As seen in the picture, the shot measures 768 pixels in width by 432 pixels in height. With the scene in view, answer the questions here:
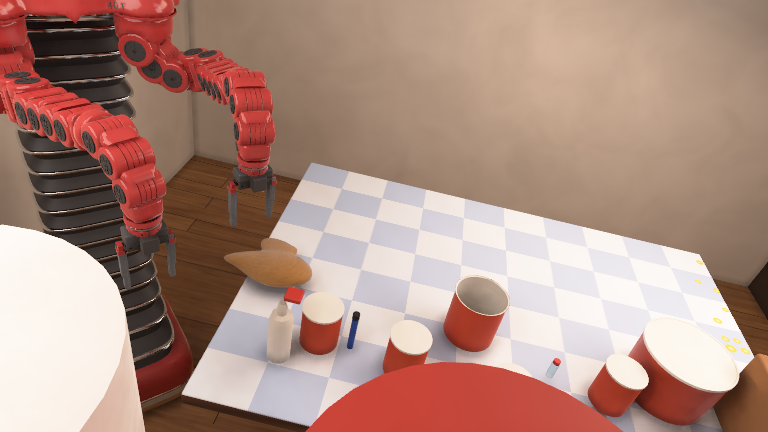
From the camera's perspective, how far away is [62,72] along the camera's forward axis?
1471 millimetres

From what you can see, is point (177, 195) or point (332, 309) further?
point (177, 195)

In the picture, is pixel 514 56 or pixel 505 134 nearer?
pixel 514 56

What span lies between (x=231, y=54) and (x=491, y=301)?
7.572ft

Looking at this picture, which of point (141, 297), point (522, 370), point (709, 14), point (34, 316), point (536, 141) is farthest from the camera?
point (536, 141)

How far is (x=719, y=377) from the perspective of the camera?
5.044ft

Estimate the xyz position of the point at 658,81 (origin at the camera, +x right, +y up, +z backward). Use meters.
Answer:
(1.514, 0.742, -2.882)

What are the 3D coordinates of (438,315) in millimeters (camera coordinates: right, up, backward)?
(188, -343, -1801)

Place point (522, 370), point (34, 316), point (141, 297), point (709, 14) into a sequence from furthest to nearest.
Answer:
point (709, 14) > point (141, 297) > point (522, 370) > point (34, 316)

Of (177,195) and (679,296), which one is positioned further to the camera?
(177,195)

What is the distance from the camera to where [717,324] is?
202.6cm

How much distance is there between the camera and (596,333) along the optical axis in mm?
1867

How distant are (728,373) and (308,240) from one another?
1437 millimetres

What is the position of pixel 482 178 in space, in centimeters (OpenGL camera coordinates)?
(64.0, 24.4, -339.5)

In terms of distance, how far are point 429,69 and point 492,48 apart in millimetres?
372

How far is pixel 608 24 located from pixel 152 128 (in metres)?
2.57

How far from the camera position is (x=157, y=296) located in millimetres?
2045

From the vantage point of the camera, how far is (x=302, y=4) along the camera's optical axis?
9.672 ft

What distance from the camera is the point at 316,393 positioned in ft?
4.83

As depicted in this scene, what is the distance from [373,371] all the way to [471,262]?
0.69 metres

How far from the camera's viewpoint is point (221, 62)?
1357mm

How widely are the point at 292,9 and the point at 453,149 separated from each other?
126.7cm

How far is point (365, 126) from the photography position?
3.32 metres
